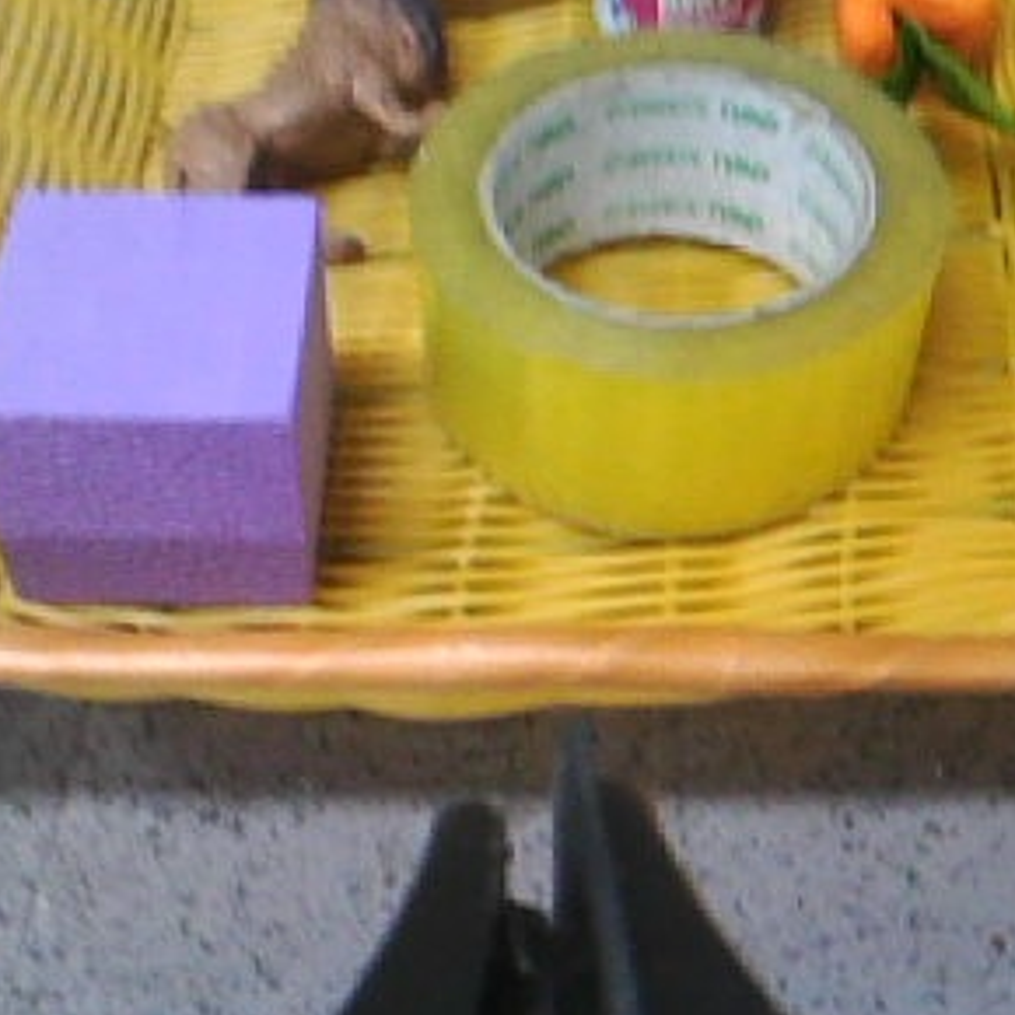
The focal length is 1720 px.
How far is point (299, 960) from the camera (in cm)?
31.1
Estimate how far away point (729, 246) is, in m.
0.414
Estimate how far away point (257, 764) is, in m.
0.336
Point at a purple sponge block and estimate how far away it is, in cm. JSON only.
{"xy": [148, 365], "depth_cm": 30.9}
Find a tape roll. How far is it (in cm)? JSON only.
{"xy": [638, 425], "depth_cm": 32.8}
